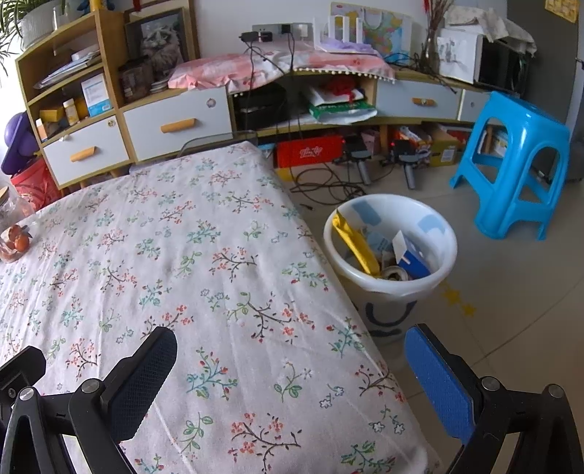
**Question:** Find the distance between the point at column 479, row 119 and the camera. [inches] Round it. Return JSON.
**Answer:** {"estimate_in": 24}

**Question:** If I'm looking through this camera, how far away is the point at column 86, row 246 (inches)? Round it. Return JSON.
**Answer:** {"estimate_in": 13}

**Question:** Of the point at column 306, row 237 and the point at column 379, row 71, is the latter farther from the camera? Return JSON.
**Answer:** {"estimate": true}

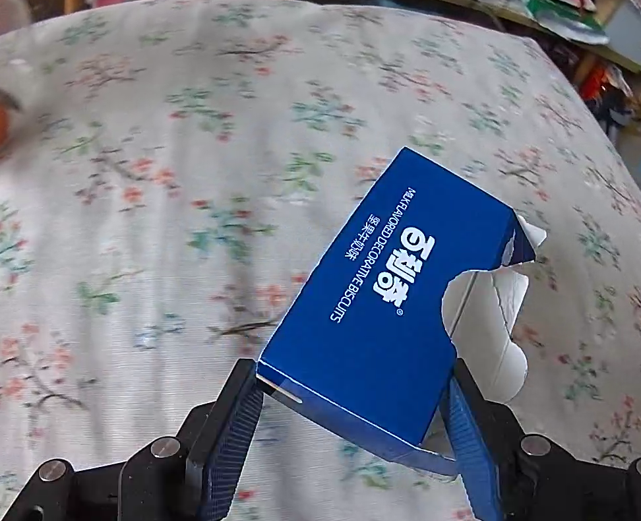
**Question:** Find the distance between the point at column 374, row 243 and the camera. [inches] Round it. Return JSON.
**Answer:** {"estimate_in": 5}

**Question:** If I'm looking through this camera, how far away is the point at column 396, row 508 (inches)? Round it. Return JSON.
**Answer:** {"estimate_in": 6}

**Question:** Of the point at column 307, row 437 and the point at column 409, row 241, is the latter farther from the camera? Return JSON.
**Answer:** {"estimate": false}

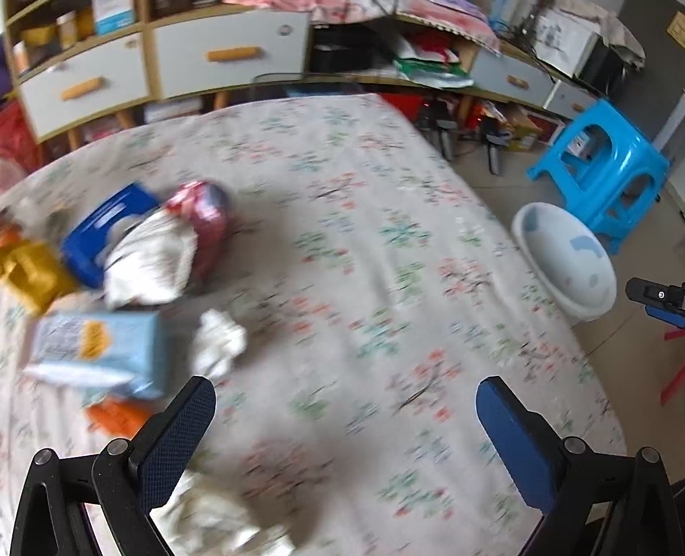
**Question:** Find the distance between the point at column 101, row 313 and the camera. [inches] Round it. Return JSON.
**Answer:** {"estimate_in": 6}

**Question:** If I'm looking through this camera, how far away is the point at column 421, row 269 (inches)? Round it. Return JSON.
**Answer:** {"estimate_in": 10}

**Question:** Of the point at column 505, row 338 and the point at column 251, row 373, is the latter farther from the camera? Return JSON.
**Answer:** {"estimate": false}

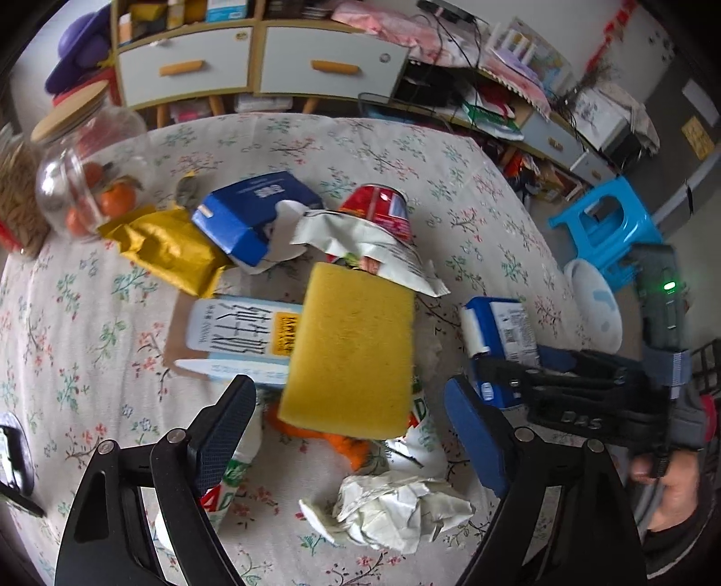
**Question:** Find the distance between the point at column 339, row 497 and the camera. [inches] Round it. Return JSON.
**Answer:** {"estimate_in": 6}

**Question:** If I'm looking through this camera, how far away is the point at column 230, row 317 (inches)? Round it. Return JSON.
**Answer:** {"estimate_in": 6}

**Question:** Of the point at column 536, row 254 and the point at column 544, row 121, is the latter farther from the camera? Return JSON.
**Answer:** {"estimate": true}

